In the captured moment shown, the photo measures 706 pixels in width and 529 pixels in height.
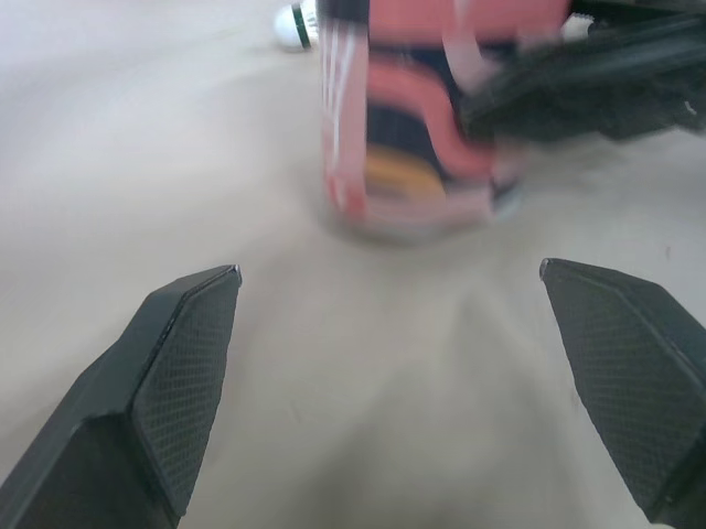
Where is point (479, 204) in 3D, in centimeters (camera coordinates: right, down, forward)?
(4.2, -1.9, 14.5)

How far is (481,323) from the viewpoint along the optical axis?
0.14 metres

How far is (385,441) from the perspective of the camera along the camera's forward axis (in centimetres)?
10.9

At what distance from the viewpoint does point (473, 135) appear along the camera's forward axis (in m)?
0.12

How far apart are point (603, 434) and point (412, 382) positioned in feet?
0.18

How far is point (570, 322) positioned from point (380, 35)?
0.277 feet

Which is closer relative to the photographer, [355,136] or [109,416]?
[109,416]

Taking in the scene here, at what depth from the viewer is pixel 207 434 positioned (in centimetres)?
7.8

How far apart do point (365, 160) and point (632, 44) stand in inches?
2.92

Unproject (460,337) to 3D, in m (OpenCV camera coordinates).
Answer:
(0.033, 0.024, 0.135)

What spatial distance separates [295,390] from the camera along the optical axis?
117mm

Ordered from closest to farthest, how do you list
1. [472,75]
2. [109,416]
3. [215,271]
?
[109,416]
[215,271]
[472,75]

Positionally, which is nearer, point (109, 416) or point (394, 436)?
point (109, 416)

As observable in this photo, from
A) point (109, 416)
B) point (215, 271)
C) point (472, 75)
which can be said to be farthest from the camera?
point (472, 75)

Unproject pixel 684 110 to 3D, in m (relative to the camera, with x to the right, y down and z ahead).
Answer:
(0.087, -0.039, 0.113)

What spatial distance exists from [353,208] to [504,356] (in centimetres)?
6.7

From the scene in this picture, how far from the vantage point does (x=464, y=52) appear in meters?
0.11

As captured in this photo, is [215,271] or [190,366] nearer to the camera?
[190,366]

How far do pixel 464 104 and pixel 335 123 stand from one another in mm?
40

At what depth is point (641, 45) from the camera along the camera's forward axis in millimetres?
103

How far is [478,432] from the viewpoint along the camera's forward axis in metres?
0.11

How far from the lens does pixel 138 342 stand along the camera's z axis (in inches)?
2.53

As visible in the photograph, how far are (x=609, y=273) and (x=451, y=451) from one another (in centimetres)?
5.7
